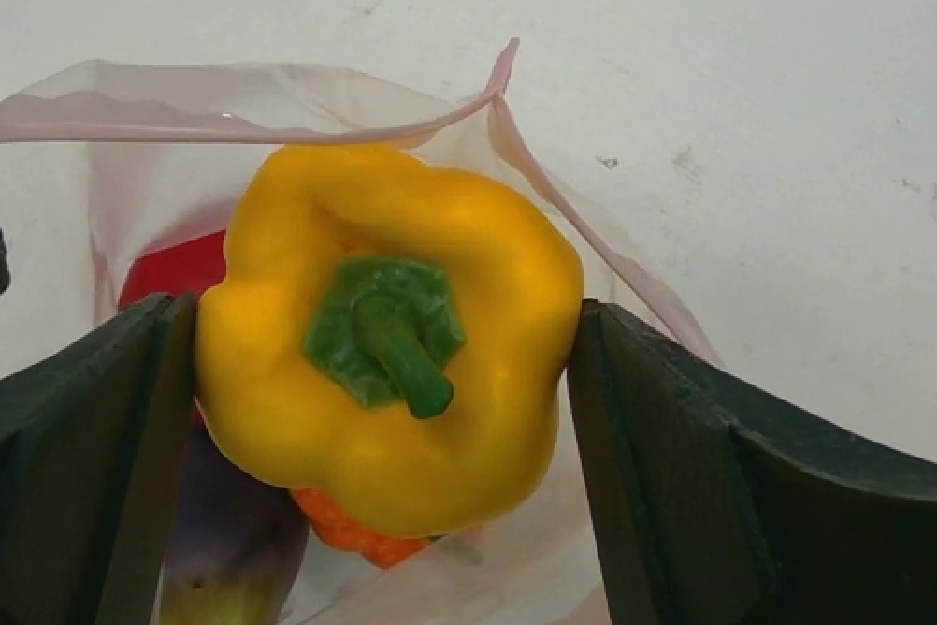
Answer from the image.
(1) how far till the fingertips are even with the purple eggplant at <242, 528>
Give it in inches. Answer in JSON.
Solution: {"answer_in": 0.5}
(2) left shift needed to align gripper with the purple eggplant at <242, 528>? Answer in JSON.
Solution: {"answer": true}
